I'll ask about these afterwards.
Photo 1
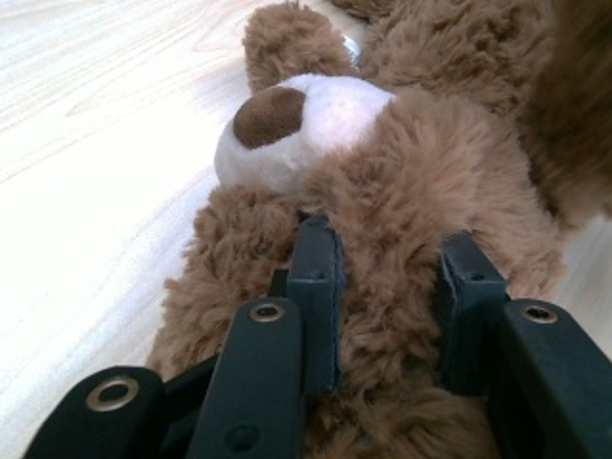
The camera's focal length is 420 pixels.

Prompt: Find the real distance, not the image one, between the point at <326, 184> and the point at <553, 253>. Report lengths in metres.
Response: 0.068 meters.

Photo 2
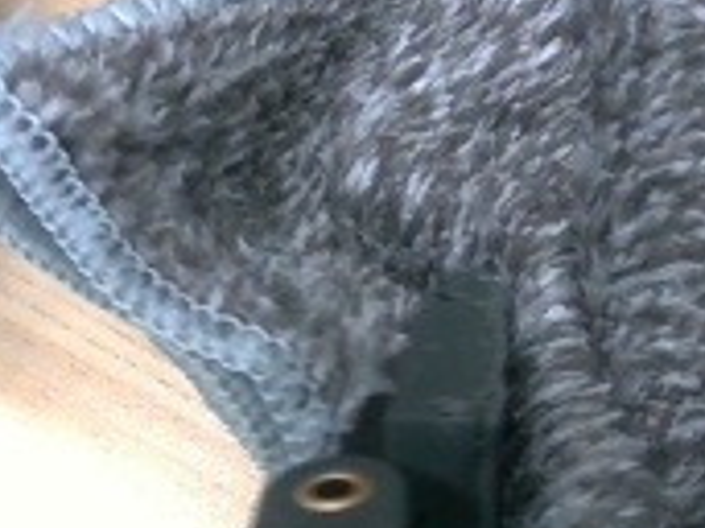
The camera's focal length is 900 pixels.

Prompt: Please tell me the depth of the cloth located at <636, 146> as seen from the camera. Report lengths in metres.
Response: 0.093 meters.

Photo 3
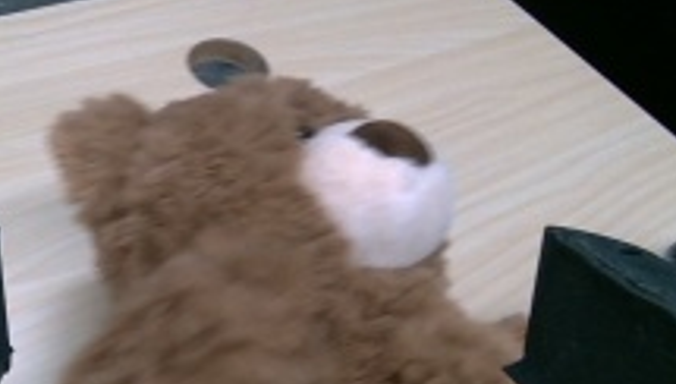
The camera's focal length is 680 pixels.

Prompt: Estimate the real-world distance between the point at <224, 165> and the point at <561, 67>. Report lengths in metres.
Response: 0.363 meters.

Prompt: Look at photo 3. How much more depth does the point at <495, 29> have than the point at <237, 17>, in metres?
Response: 0.078 meters.

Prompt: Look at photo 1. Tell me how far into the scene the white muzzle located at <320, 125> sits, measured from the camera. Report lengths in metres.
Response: 0.113 meters.

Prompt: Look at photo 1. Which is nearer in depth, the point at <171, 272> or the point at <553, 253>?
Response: The point at <553, 253>.

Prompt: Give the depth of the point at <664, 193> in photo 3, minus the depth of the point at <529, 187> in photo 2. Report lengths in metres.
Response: 0.352 meters.

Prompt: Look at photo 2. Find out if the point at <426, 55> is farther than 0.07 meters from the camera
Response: Yes.

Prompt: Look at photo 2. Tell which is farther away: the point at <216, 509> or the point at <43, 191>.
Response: The point at <216, 509>.

